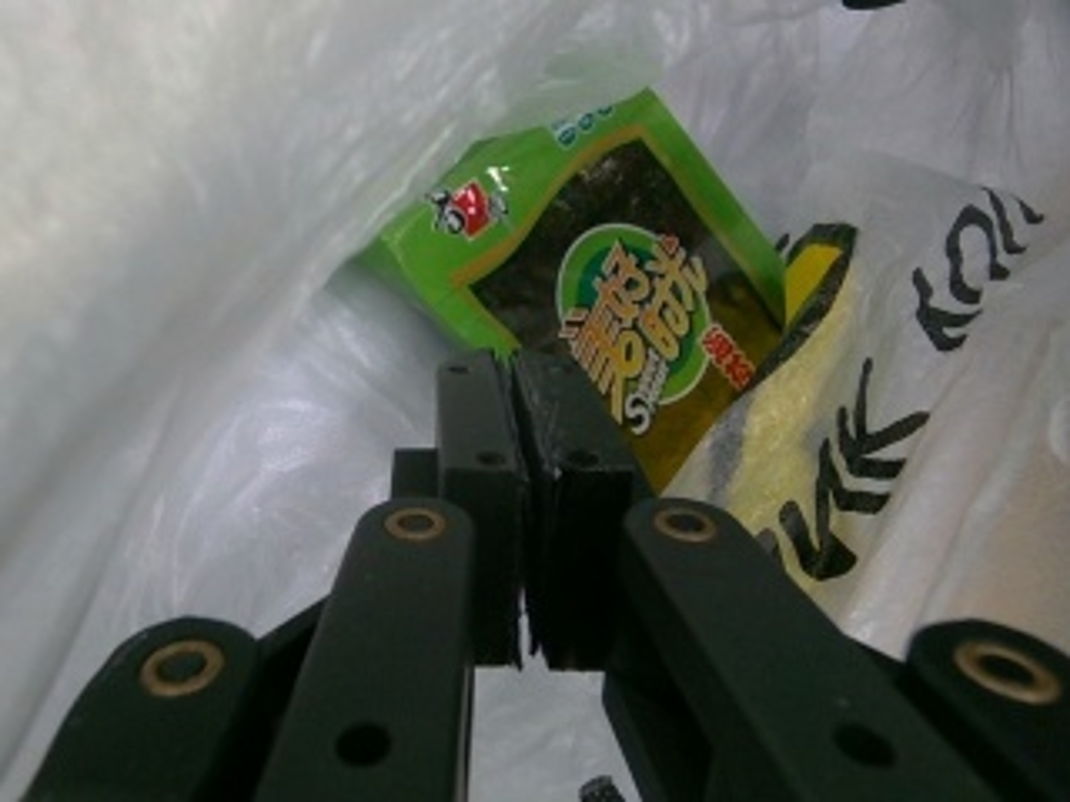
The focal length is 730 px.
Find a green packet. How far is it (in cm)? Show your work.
Location: (580, 248)
Edge pixels: (474, 148), (751, 379)
Apparent span = sqrt((751 - 474)^2 + (379 - 148)^2) = 361 px
True span ≈ 10.5 cm
Depth = focal length * true span / apparent span = 730 * 10.5 / 361 = 21.2 cm
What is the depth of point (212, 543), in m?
0.161
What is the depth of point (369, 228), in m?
0.194
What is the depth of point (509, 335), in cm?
18.1
